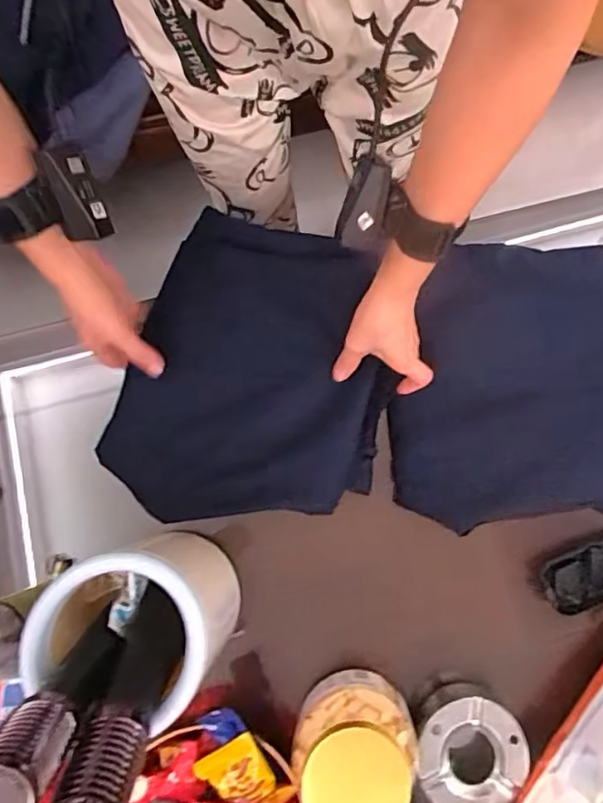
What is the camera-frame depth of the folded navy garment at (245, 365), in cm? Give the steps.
Edges: (209, 207), (209, 520)
True span parallel to the image plane ~ 30.3 cm
Span in pixels = 520 - 207 = 313 px
Focal length ~ 540 px
Depth = focal length * true span / span in pixels = 540 * 30.3 / 313 = 52.3 cm
